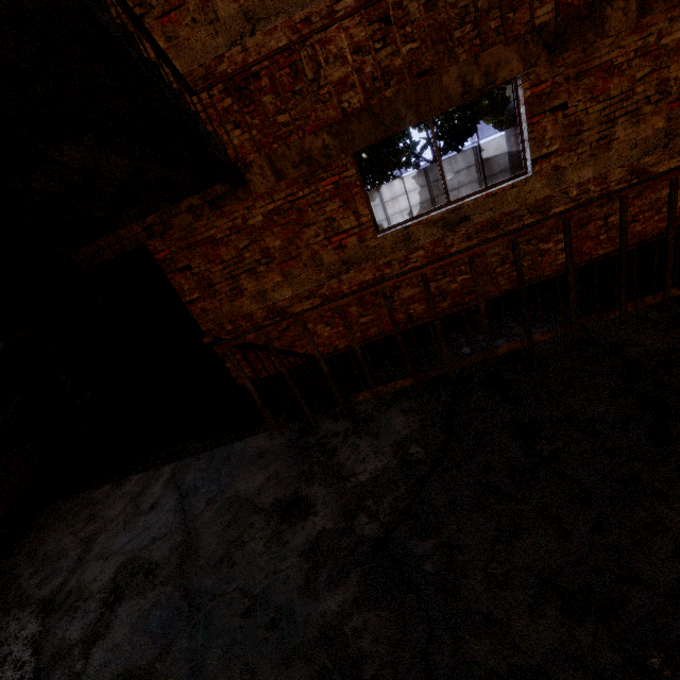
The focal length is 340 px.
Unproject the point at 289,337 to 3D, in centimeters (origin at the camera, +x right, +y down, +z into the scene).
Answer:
(-99, -5, 667)

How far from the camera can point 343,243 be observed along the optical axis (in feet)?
19.2

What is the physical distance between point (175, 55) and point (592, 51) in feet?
18.8

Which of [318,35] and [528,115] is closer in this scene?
[318,35]

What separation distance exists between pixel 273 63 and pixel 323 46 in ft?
2.35

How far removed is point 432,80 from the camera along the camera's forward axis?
11.6 feet

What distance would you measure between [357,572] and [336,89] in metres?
5.68

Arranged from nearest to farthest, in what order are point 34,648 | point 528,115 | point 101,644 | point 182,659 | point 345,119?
point 182,659, point 101,644, point 34,648, point 345,119, point 528,115

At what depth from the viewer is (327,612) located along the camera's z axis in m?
1.37

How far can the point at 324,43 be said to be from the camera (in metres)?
4.59

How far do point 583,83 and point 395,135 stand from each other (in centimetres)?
1938

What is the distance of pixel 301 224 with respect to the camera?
18.7 ft

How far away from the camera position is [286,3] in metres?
4.40

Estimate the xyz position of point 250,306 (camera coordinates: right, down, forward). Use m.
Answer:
(-1.68, -0.62, 6.34)

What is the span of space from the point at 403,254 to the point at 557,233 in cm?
267

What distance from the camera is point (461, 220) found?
5727 mm

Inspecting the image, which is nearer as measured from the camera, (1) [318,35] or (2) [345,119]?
(2) [345,119]

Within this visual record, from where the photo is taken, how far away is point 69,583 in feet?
6.63

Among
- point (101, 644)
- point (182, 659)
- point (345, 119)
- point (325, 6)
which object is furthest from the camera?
point (325, 6)

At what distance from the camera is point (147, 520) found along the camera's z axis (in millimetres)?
2229

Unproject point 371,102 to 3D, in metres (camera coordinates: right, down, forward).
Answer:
(0.45, -3.44, 4.92)

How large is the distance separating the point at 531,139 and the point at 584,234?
75.8 inches

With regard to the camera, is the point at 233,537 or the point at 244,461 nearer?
the point at 233,537
